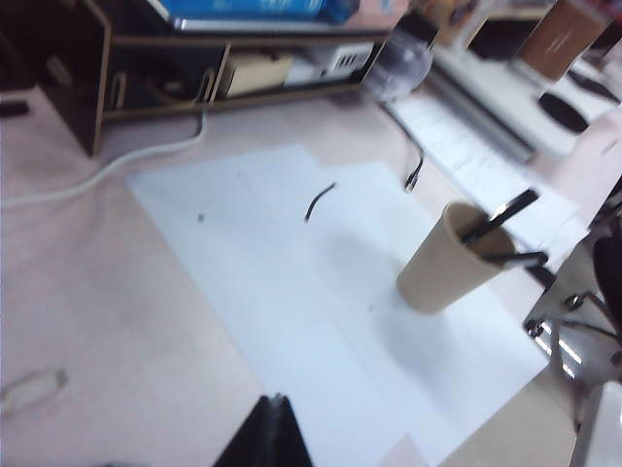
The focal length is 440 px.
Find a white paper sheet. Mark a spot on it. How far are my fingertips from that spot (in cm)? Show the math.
Where the fingertips would meet: pixel (276, 411), depth: about 9.5 cm
White paper sheet: pixel (372, 372), depth: about 35.6 cm
Ahead = object depth - fingertip depth = 35.6 - 9.5 = 26.1 cm
Right of the fingertips: about 5.2 cm
Down from the fingertips: about 7.3 cm
Total distance = sqrt(ahead^2 + right^2 + down^2) = sqrt(26.1^2 + 5.2^2 + 7.3^2) = 27.6 cm
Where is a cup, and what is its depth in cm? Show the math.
Pixel: (445, 269)
Edges: (423, 242), (482, 283)
Apparent size = sqrt((482 - 423)^2 + (283 - 242)^2) = 72 px
Real size: about 6.0 cm
Distance from the camera = focal length * real size / apparent size = 440 * 6.0 / 72 = 36.7 cm
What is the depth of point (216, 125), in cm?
47.1
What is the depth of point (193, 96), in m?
0.394
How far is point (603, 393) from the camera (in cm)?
47.7
